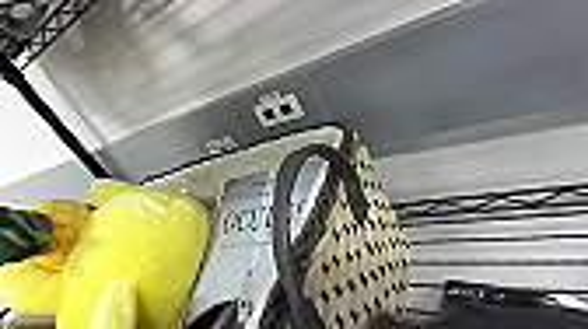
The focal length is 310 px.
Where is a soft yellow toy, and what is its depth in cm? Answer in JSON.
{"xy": [138, 253], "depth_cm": 30.5}
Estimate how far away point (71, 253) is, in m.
0.321
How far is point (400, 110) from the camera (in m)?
0.352
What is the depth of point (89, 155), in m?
0.662
